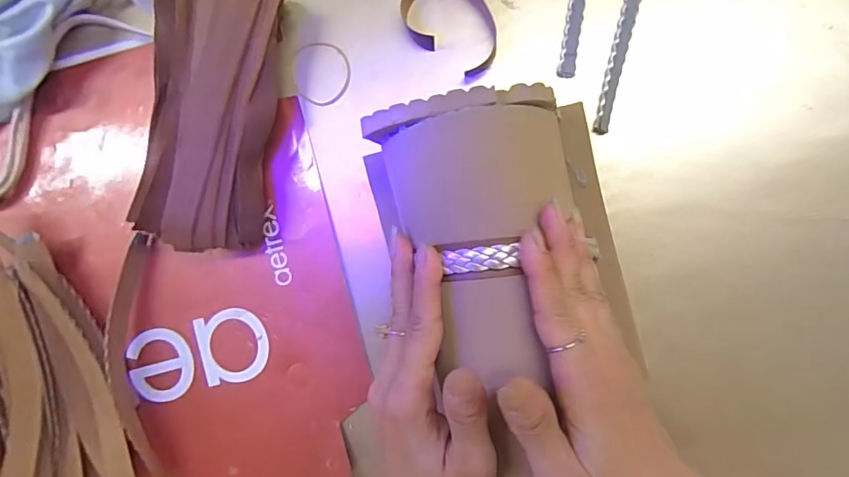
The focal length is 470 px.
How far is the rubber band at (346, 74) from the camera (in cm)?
35.9
